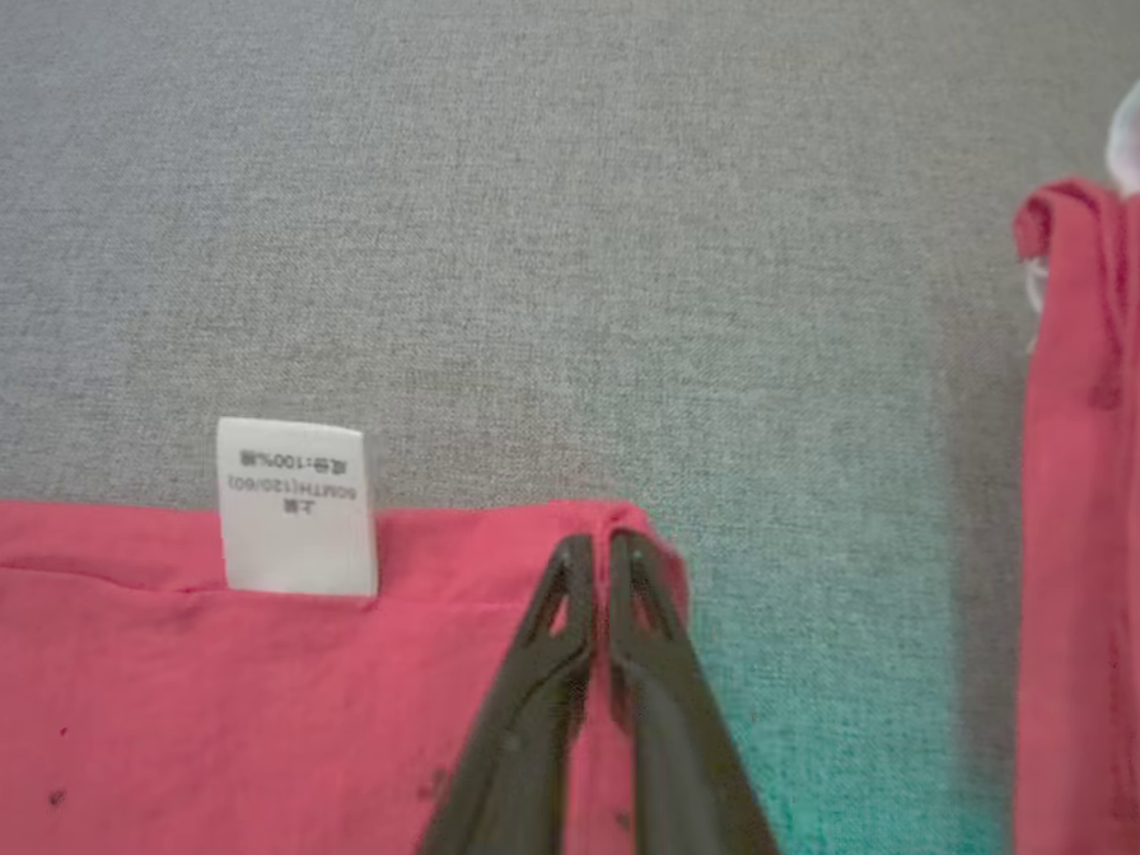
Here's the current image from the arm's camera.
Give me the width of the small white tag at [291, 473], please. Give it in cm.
2.7cm
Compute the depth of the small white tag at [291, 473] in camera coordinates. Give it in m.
0.107m
